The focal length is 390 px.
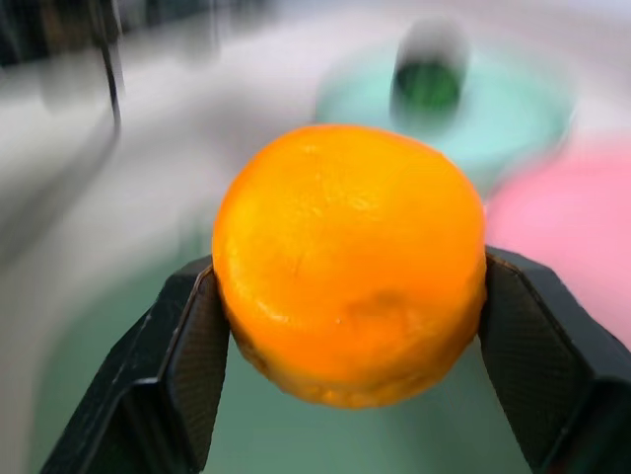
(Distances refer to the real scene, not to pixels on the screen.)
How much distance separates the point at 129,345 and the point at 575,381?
70mm

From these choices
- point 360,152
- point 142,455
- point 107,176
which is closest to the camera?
point 142,455

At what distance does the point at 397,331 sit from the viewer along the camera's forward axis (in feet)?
0.230

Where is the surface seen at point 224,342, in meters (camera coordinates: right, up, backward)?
(-0.019, -0.023, -0.085)

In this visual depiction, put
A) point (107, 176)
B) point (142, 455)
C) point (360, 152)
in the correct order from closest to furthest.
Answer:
point (142, 455) → point (360, 152) → point (107, 176)

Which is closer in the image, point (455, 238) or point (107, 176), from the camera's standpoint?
point (455, 238)

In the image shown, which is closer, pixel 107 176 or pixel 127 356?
pixel 127 356

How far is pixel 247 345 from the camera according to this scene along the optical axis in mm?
78

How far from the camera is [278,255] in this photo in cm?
7.4

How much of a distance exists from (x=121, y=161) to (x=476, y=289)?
326mm

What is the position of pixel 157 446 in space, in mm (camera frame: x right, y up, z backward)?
(-25, -34, -62)

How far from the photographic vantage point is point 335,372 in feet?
0.230

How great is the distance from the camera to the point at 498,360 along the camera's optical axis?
78mm

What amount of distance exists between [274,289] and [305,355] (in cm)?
1.3

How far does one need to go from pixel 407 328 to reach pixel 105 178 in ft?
1.027

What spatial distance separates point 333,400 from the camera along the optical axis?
7.7 centimetres

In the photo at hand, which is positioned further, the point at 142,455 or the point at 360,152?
the point at 360,152

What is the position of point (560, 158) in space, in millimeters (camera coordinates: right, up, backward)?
(169, 53, -260)

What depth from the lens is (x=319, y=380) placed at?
72 mm

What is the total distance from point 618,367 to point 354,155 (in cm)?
5.7

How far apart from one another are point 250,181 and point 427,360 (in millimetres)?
50

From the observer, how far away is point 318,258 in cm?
7.3

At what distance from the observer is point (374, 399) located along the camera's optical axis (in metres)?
0.076
